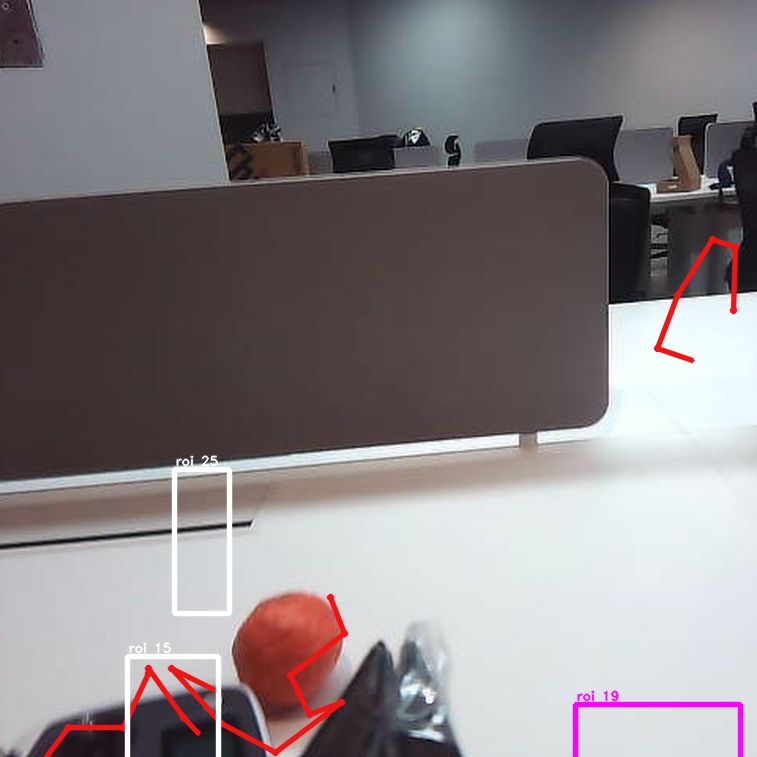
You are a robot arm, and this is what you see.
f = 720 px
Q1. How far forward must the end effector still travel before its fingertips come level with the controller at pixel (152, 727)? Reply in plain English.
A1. Along the tool axis, the controller at pixel (152, 727) sits beyond the tool tip by 19.6 centimetres.

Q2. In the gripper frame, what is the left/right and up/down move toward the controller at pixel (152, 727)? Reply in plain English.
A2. You point straight at the controller at pixel (152, 727) after moving 18.7 centimetres left and 32.9 centimetres down.

